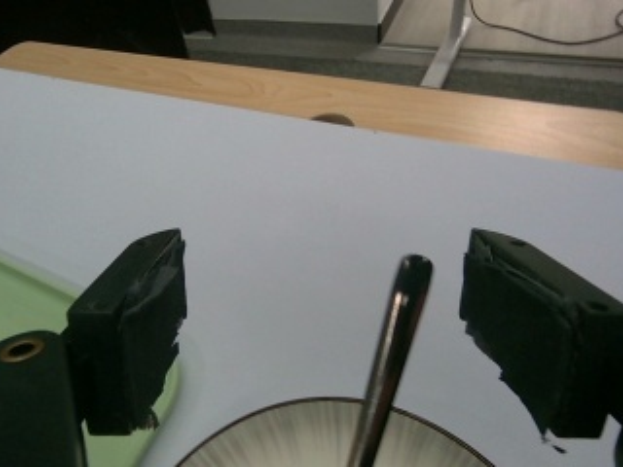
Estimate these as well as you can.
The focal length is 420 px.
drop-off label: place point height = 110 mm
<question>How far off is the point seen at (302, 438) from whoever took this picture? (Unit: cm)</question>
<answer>19.4 centimeters</answer>
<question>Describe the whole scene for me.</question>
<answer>Two black gripper fingers with ragged covering are open over a white surface with a wooden edge. Between them a dark, shiny stick-like handle rises in front of a round, pale dish with a dark rim, and a light green tray-like item is at the left. Behind the table there's a grey floor, a metal leg and a cable.</answer>
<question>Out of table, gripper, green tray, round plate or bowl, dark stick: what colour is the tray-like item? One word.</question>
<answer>Green</answer>
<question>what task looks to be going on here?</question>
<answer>The open gripper seems to be lining up to grasp the dark stick-like handle.</answer>
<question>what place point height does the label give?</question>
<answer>110 mm</answer>
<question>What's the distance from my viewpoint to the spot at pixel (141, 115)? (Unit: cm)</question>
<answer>41.3 centimeters</answer>
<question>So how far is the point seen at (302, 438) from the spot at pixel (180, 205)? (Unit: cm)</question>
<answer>20.4 centimeters</answer>
